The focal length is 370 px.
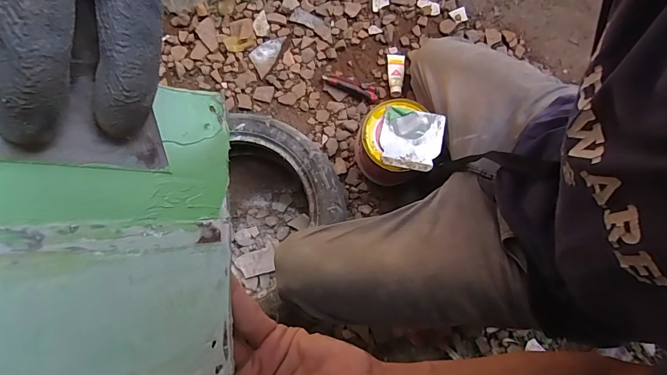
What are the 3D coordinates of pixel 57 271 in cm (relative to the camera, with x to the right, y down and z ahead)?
(-11.8, 3.6, 15.6)

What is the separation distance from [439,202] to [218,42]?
0.707 metres

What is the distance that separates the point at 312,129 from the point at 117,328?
0.770 meters

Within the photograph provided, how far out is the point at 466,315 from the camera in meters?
0.519

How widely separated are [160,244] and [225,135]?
71 mm

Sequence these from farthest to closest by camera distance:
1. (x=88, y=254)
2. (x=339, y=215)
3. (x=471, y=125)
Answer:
(x=339, y=215) > (x=471, y=125) > (x=88, y=254)

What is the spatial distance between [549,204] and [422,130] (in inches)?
12.28

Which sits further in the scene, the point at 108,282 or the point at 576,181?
the point at 576,181

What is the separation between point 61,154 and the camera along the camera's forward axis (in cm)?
16.3

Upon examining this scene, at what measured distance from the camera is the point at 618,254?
266 mm

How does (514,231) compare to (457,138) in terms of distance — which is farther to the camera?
(457,138)

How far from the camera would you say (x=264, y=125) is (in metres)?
0.775

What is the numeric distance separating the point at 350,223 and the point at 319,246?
0.229ft

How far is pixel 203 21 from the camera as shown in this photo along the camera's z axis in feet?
3.107

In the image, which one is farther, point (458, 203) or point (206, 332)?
point (458, 203)

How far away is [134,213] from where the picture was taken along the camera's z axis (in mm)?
178

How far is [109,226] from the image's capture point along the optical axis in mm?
171

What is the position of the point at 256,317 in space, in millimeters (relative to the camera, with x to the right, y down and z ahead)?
(-45, 76, 213)

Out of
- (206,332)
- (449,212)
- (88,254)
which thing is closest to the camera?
(88,254)

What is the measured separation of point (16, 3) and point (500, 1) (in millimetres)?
1072

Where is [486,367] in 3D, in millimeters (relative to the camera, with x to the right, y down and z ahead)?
(106, 125, 253)

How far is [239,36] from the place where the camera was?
940 millimetres

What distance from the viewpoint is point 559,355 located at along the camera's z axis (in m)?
0.313
